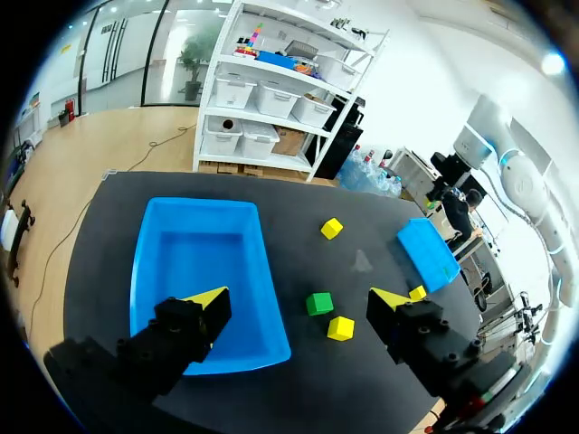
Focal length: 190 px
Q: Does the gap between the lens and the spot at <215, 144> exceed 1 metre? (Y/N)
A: Y
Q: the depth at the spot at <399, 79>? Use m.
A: 1.551 metres
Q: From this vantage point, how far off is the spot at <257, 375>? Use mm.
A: 186 millimetres
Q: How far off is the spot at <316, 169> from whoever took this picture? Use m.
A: 1.859 metres
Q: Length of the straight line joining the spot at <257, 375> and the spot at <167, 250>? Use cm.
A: 22.8 centimetres
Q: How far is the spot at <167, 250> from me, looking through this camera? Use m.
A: 0.246 metres
